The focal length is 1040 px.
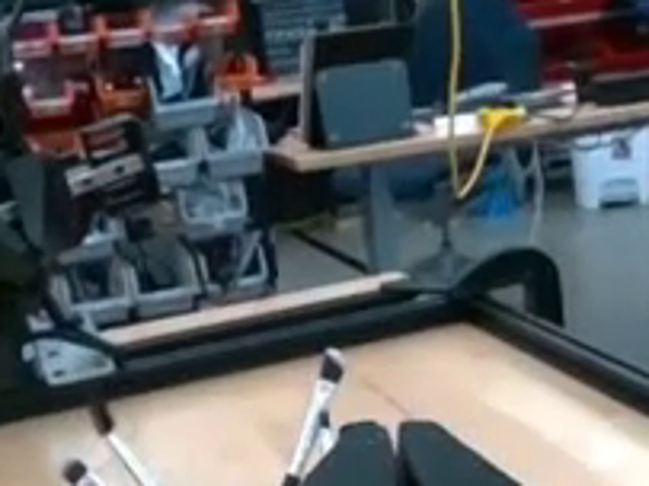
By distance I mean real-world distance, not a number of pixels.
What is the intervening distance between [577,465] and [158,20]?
6.111ft

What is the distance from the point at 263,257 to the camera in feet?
8.039

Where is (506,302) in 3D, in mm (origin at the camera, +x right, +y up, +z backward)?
(144, -48, -835)

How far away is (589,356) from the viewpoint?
69.0 centimetres

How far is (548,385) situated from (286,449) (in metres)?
0.181

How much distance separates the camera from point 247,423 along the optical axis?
26.64 inches

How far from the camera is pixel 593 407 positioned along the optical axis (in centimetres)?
64.2

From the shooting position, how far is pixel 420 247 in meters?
3.544

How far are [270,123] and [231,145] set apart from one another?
1.237 feet

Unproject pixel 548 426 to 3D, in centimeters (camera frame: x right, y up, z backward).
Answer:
(13.3, -11.0, -62.2)

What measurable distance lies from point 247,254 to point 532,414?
1.798 meters

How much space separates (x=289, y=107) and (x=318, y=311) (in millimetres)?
1913

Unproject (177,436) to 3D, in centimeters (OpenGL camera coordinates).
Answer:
(-9.6, -12.6, -66.5)

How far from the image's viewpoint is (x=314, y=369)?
76.1 cm

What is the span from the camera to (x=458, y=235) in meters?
4.064

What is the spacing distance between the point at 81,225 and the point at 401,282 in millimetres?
362

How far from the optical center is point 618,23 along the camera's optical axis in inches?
198.00

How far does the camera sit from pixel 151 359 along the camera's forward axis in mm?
771
